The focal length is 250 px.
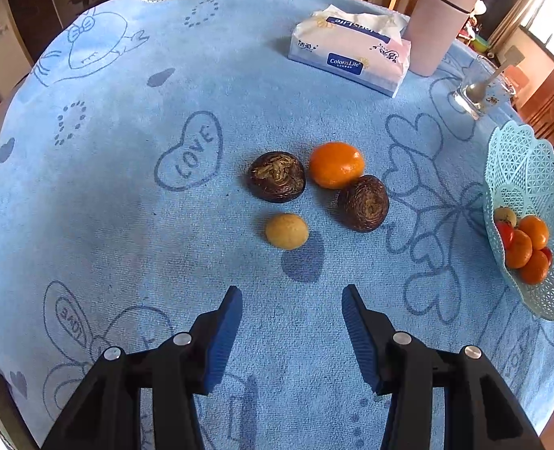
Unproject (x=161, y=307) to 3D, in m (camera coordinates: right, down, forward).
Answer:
(-0.083, 0.058, 0.157)

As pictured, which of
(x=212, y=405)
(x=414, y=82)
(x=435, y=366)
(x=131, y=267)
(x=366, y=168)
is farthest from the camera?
(x=414, y=82)

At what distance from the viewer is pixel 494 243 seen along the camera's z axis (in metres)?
0.146

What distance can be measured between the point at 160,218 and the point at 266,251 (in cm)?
8.5

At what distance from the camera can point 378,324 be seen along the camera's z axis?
0.082 m

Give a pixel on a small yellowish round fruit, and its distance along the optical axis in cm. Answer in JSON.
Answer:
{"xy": [286, 231], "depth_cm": 15.8}

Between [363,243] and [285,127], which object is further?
[285,127]

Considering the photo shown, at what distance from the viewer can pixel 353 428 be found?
0.129 metres

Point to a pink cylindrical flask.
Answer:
(440, 22)

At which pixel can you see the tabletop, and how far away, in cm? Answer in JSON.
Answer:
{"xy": [105, 187], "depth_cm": 18.1}

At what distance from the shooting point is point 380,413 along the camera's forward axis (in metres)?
0.134

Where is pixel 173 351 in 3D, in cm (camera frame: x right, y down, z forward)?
(-3.5, 4.2, 7.0)

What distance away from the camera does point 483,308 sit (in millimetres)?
160

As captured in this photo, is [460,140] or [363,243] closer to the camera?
[363,243]

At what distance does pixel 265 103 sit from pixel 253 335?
0.643 feet

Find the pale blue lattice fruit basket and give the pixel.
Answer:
(537, 187)

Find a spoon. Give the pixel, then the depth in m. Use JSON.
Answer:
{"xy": [478, 95], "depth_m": 0.209}

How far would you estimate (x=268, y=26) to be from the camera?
26.0 cm

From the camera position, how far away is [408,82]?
24.0cm

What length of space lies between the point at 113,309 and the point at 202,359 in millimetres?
132

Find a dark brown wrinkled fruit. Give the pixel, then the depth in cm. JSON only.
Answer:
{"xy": [277, 176], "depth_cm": 16.8}

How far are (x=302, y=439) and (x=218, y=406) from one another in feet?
0.210

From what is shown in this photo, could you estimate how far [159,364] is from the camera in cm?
6.3
